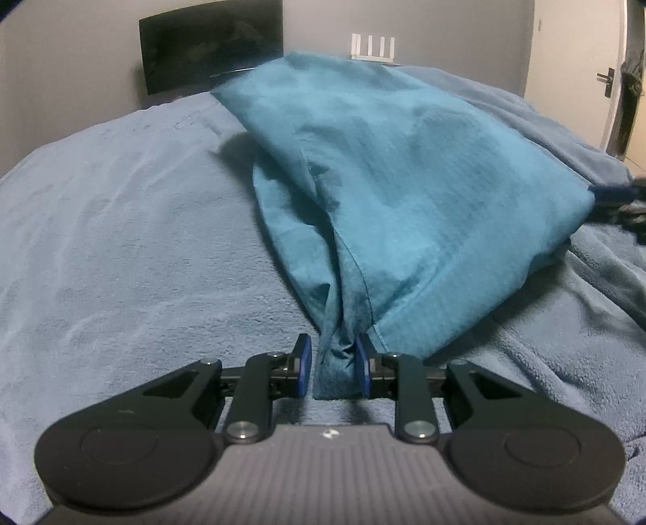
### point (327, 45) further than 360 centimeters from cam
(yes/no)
no

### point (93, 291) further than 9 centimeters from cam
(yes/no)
yes

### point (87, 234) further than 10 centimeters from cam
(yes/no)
yes

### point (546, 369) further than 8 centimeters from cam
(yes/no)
yes

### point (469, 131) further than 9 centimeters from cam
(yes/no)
yes

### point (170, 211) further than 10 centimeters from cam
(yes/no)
yes

